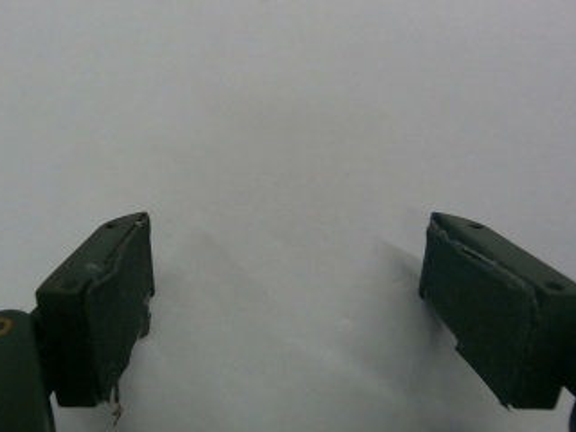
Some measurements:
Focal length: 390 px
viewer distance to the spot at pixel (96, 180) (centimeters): 12.9
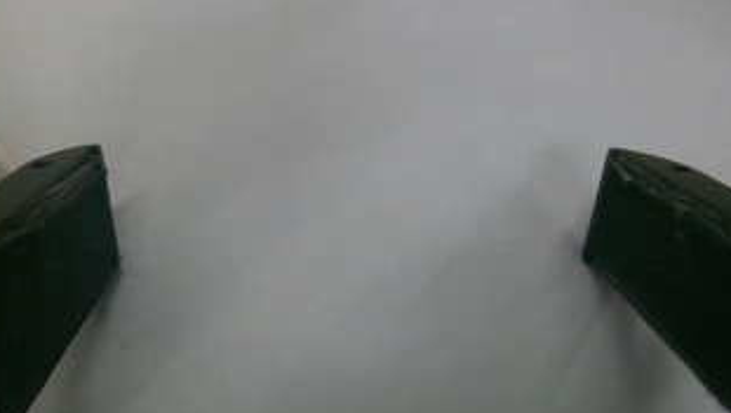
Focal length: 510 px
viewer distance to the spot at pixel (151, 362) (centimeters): 8.9
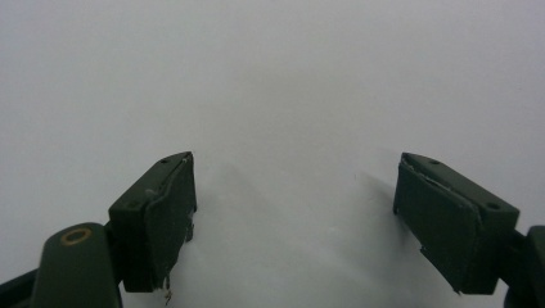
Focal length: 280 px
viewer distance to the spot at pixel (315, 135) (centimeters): 13.2
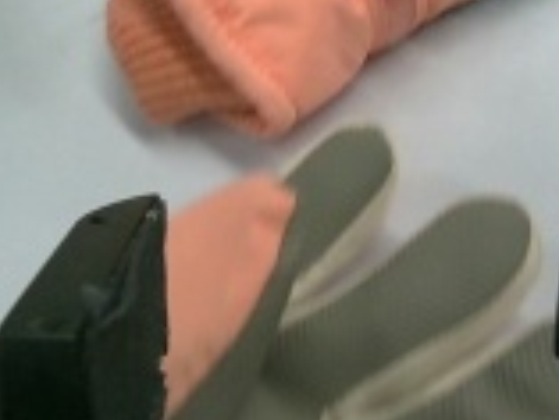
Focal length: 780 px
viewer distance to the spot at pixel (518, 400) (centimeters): 17.2
